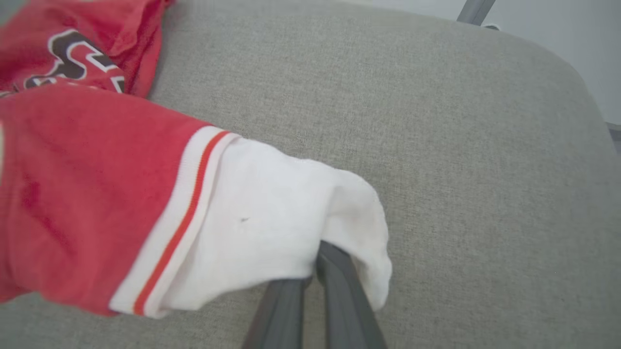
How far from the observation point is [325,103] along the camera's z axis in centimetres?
19.3

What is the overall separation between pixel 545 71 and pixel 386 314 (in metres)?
0.308

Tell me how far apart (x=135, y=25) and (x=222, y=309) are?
0.230 m

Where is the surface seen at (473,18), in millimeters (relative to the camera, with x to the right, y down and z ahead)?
(294, -280, 421)

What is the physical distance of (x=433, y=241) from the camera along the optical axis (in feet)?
0.502

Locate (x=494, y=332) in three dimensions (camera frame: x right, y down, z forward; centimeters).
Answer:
(10.8, 9.3, 13.5)

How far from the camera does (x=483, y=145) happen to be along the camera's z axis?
7.51 inches

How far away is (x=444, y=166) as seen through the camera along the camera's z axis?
0.178 m

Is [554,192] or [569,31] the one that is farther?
[569,31]

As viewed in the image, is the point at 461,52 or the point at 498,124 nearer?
the point at 498,124

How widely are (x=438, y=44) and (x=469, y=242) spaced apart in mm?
205

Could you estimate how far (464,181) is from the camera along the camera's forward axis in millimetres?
174

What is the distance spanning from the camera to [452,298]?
0.141m

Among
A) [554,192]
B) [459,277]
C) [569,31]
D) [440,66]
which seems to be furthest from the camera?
[569,31]

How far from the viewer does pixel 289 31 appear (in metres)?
0.234

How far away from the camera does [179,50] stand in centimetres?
21.2

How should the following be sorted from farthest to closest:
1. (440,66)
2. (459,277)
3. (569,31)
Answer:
(569,31), (440,66), (459,277)

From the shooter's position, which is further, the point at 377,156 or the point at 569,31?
the point at 569,31

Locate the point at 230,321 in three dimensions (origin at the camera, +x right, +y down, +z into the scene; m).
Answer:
(-0.047, 0.087, 0.138)

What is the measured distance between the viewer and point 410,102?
202 millimetres

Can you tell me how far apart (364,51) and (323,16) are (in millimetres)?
67

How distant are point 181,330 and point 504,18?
64.0 centimetres

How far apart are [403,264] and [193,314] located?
0.128 metres
